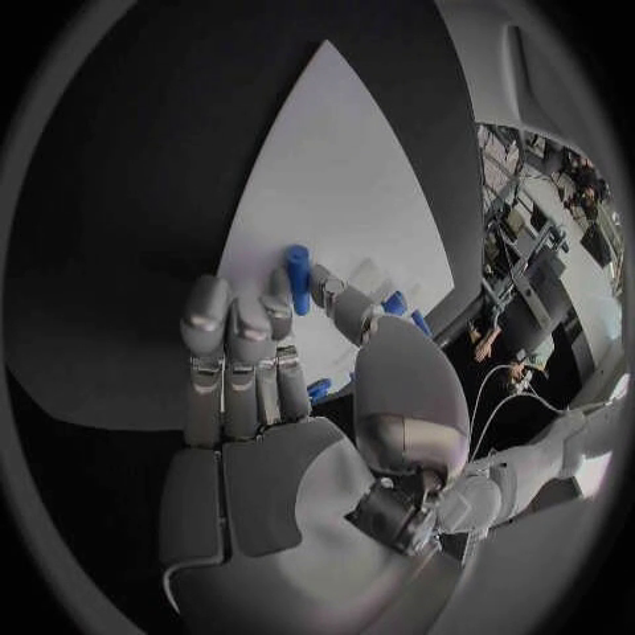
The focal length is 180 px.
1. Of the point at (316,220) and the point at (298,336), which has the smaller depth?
point at (316,220)
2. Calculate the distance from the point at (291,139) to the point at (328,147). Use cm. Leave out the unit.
2.0
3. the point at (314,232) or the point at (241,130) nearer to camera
point at (241,130)
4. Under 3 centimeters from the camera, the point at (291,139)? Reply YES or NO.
NO
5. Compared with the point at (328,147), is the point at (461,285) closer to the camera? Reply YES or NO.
NO
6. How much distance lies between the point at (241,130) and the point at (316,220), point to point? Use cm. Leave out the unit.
6.2
